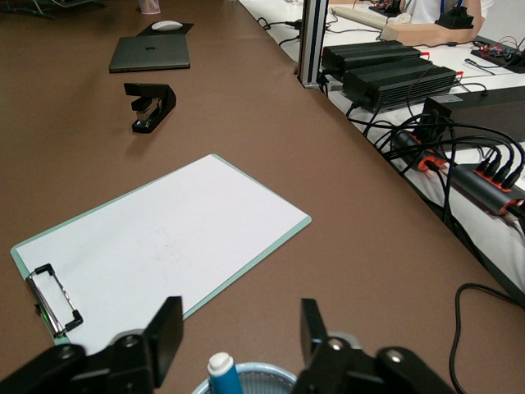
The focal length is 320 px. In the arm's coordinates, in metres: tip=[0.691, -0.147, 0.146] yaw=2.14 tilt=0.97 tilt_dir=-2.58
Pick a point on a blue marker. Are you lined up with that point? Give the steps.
Blue marker: at (221, 368)
Spot straight below the gripper: (246, 356)
Offset right in the picture ≈ -0.012 m
Offset up in the picture ≈ -0.016 m
Picture right, in the arm's axes = (cos(yaw), sin(yaw)) = (cos(2.14), sin(2.14)) = (-0.539, 0.842)
Picture up, in the arm's axes = (-sin(yaw), cos(yaw)) = (-0.842, -0.539)
Move = offset right * picture right + offset up * picture up = -0.012 * (-0.539, 0.842) + (-0.016) * (-0.842, -0.539) = (0.020, -0.001) m
New position = tip + move = (0.691, -0.147) + (0.020, -0.001) = (0.711, -0.148) m
Distance to move = sqrt(0.020^2 + (-0.001)^2) = 0.02002 m
Lined up (within 0.02 m)? 0.02002 >= 0.02, so no
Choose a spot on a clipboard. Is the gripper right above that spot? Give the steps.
Clipboard: at (183, 235)
Spot straight below the gripper: (246, 356)
Offset right in the picture ≈ -0.088 m
Offset up in the picture ≈ 0.188 m
Picture right, in the arm's axes = (cos(yaw), sin(yaw)) = (cos(2.14), sin(2.14)) = (-0.539, 0.842)
Picture up, in the arm's axes = (-sin(yaw), cos(yaw)) = (-0.842, -0.539)
Move = offset right * picture right + offset up * picture up = -0.088 * (-0.539, 0.842) + 0.188 * (-0.842, -0.539) = (-0.111, -0.175) m
New position = tip + move = (0.691, -0.147) + (-0.111, -0.175) = (0.580, -0.322) m
Distance to move = sqrt((-0.111)^2 + (-0.175)^2) = 0.207 m
Lined up (within 0.02 m)? 0.207 >= 0.02, so no
